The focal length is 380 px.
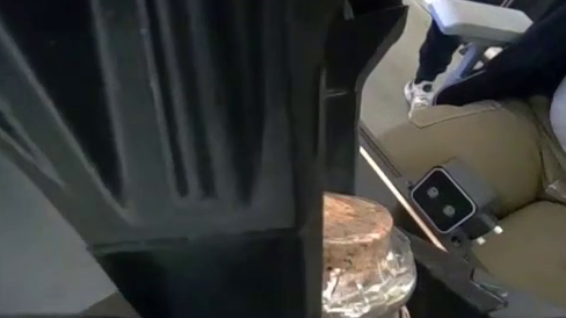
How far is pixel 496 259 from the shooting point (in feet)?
1.81

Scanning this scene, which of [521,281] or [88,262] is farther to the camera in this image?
[521,281]

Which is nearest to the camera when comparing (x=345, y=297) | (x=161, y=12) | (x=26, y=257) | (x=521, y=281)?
(x=161, y=12)

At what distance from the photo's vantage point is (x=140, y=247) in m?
0.05

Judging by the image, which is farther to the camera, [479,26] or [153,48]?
[479,26]

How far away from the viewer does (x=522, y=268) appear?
536 millimetres

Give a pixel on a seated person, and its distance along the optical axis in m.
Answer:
(544,154), 0.665 m

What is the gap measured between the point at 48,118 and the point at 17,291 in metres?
0.24

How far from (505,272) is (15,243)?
1.906 ft

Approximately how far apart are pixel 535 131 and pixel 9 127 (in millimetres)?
799

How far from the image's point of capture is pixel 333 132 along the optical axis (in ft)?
0.34

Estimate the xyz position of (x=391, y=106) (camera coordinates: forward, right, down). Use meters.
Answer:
(1.566, 0.443, -0.216)

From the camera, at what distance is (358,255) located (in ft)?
0.23

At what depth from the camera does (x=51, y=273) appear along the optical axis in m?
0.23

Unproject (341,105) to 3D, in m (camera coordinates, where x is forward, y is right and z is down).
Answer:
(0.103, 0.016, -0.014)

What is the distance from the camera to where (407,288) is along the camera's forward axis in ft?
0.24

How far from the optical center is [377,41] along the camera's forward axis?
110 mm

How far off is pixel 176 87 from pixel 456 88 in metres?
0.84
